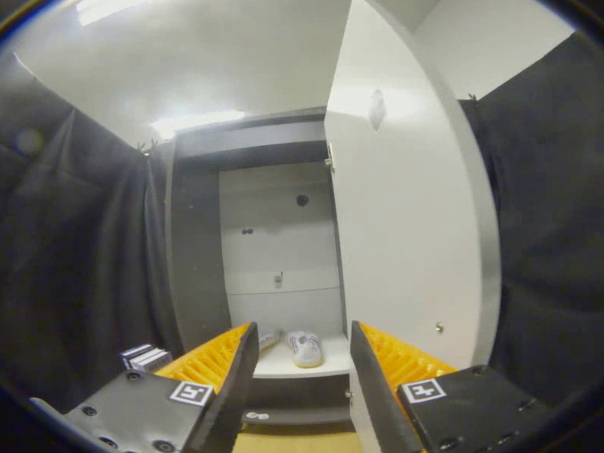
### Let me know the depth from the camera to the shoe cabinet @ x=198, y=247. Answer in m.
0.558 metres

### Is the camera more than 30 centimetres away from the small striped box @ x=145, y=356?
Yep

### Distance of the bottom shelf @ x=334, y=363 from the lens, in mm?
466 millimetres

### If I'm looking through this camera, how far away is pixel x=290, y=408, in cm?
48.5 centimetres

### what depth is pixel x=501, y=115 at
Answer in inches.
26.9 inches

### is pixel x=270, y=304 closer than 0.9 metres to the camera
Yep

